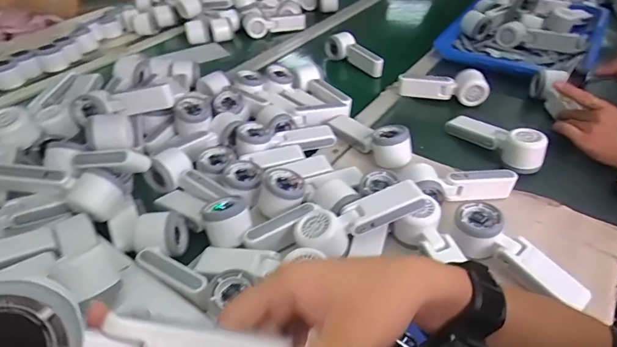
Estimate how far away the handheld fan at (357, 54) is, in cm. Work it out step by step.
Endpoints: (326, 40), (383, 65)
Physical span ≈ 14.6 cm
Apparent span = √((383 - 326)² + (65 - 40)²) = 62 px
Focal length ≈ 410 px
Distance = focal length × physical span / apparent span = 410 × 14.6 / 62 = 96.5 cm
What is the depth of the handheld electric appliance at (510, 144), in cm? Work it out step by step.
Endpoints: (444, 128), (546, 152)
Physical span ≈ 18.1 cm
Apparent span = √((546 - 444)² + (152 - 128)²) = 105 px
Distance = focal length × physical span / apparent span = 410 × 18.1 / 105 = 70.7 cm
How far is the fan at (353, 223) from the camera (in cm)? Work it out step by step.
Endpoints: (295, 242), (425, 198)
Physical span ≈ 17.5 cm
Apparent span = √((425 - 295)² + (242 - 198)²) = 137 px
Distance = focal length × physical span / apparent span = 410 × 17.5 / 137 = 52.4 cm
